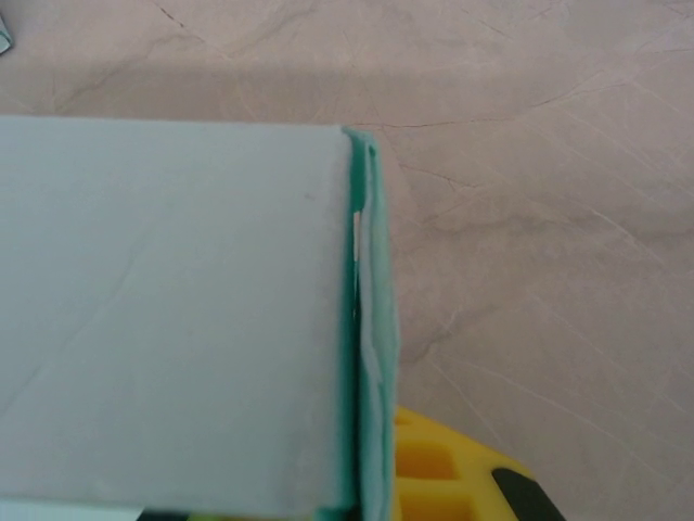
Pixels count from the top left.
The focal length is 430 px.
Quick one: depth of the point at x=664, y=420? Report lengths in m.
0.119 m.
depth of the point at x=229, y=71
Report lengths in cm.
The depth is 17.7 cm.
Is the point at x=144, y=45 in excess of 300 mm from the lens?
No
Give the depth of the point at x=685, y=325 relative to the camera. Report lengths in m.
Depth: 0.124 m.
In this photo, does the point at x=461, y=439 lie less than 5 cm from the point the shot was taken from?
No
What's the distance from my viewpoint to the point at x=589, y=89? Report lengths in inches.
About 5.8 in.
